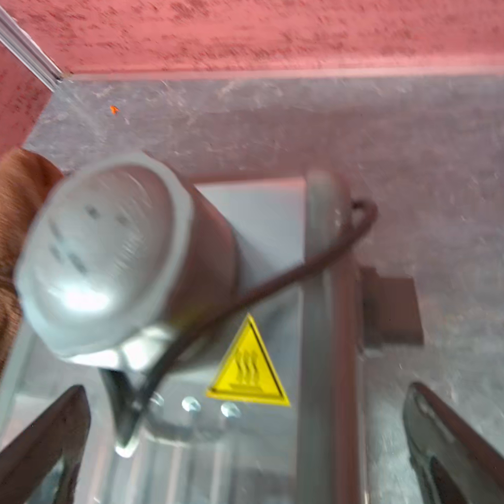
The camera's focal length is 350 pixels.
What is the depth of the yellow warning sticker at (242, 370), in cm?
13.7
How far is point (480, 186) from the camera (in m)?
0.399
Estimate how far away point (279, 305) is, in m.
0.142
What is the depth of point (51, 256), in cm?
11.9
